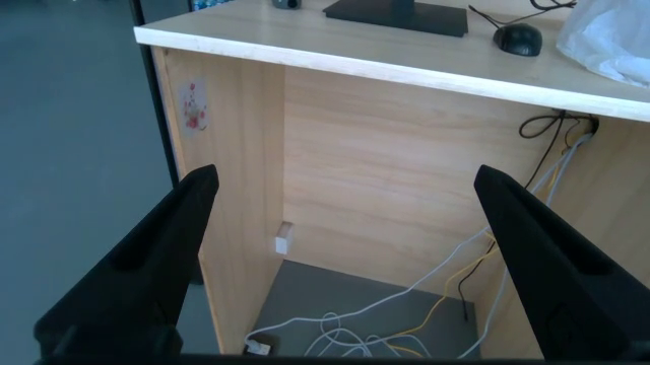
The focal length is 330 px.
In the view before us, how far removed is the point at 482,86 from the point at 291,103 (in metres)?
0.613

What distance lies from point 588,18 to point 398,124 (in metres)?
0.468

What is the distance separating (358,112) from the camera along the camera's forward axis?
0.862m

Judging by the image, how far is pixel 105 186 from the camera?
1.547 m

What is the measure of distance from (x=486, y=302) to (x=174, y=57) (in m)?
1.106

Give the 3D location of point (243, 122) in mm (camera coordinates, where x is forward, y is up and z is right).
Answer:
(682, 142, -163)

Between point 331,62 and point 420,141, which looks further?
point 420,141

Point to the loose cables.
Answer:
[415,330]

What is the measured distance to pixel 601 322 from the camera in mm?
70

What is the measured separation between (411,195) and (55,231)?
145.3 centimetres

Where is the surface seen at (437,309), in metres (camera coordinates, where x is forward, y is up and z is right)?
(1.132, -0.408, 0.395)

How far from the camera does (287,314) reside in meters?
1.113

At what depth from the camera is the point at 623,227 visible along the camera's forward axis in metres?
0.596

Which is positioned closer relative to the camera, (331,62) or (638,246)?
(331,62)

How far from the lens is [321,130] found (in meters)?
0.914

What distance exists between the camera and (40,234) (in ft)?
4.496

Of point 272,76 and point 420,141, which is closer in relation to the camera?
point 272,76

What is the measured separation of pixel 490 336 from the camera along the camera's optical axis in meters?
1.012
